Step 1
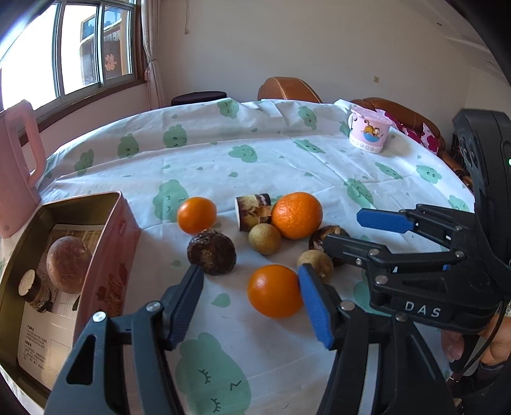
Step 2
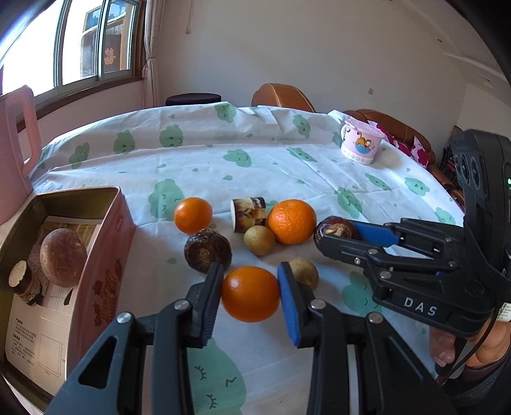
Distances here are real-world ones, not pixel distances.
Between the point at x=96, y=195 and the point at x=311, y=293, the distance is 7.9 inches.
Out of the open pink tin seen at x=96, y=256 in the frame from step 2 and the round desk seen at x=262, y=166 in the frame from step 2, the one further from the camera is the round desk.
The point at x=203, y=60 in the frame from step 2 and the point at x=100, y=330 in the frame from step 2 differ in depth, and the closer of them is the point at x=100, y=330 in the frame from step 2.
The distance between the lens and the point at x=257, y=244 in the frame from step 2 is 6.3 inches.
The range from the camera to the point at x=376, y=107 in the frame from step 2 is 81.6 inches.
